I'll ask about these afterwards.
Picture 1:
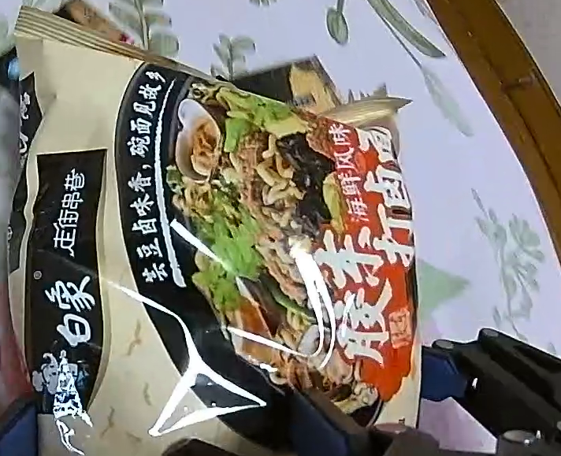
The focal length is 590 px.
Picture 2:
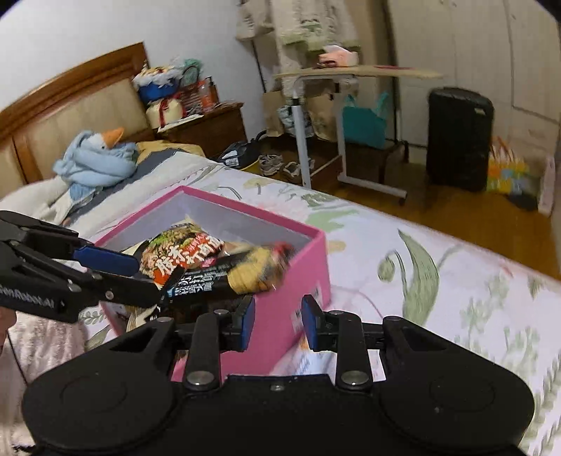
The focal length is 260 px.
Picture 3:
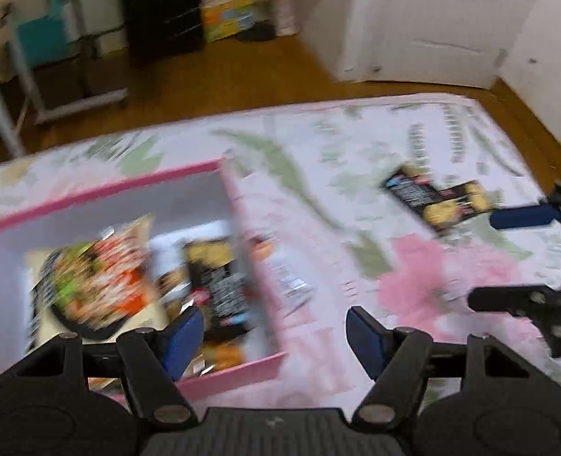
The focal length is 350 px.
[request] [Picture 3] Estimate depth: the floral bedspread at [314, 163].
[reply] Roughly 0.504 m
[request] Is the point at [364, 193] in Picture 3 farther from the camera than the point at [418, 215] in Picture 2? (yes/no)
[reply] No
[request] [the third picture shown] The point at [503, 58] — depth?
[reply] Roughly 1.445 m
